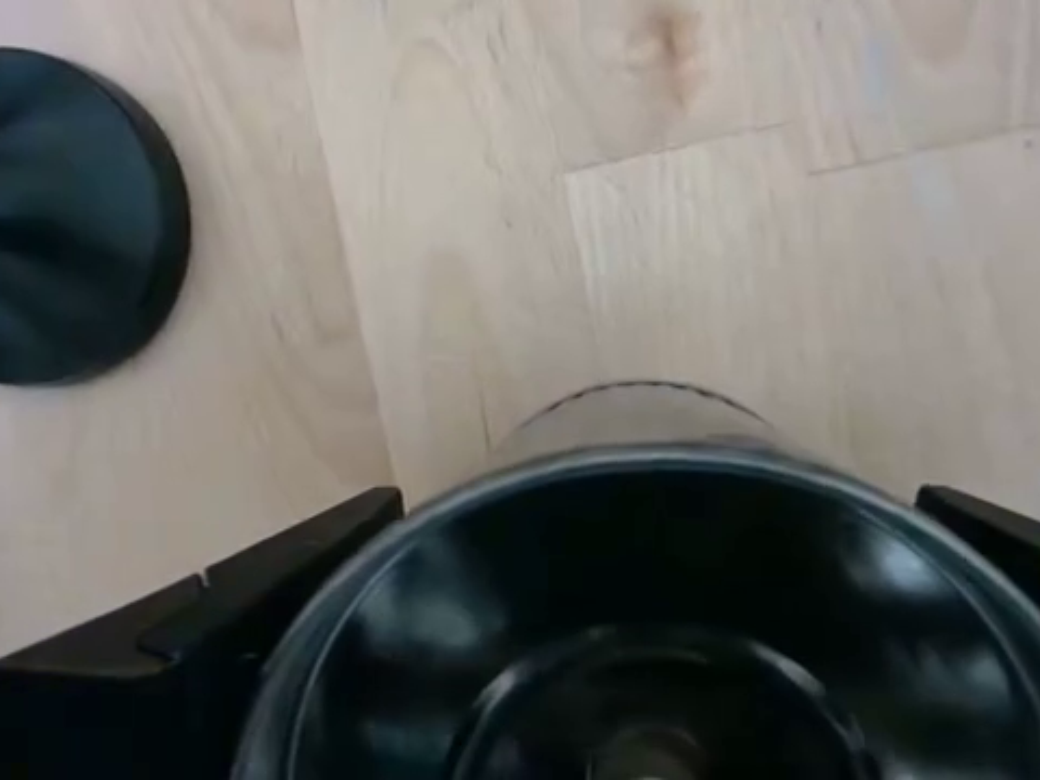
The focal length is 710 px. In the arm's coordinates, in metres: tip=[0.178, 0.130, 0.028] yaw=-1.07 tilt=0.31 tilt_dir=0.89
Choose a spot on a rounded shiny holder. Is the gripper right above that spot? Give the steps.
Rounded shiny holder: pixel (681, 596)
Spot straight below the gripper: (657, 513)
Gap right in the image ≈ 0.003 m
Gap up in the image ≈ -0.006 m
Image right, in the arm's axes = (cos(yaw), sin(yaw)) = (cos(-1.07), sin(-1.07)) = (0.480, -0.877)
Image up, in the arm's axes = (-sin(yaw), cos(yaw)) = (0.877, 0.480)
Move = gap right × image right + gap up × image up = 0.003 × (0.480, -0.877) + (-0.006) × (0.877, 0.480) = (-0.004, -0.006) m
New position = tip + move = (0.178, 0.130) + (-0.004, -0.006) = (0.174, 0.124) m
Distance to move = √((-0.004)² + (-0.006)²) = 0.007 m
Lined up (within 0.02 m)? 0.007 < 0.02, so yes
